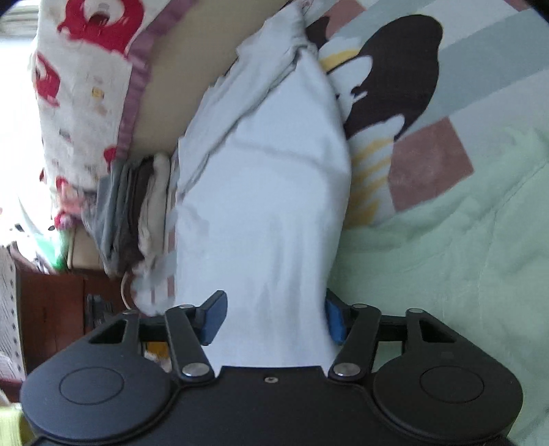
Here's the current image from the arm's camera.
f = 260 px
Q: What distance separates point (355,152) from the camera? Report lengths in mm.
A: About 204 millimeters
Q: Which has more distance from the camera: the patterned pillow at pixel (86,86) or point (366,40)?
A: The patterned pillow at pixel (86,86)
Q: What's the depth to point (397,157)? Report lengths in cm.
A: About 17.1 centimeters
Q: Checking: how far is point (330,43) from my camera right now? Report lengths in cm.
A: About 24.2 centimeters
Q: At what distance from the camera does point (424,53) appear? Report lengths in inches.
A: About 5.8 inches
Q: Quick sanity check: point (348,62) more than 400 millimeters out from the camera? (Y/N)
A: N
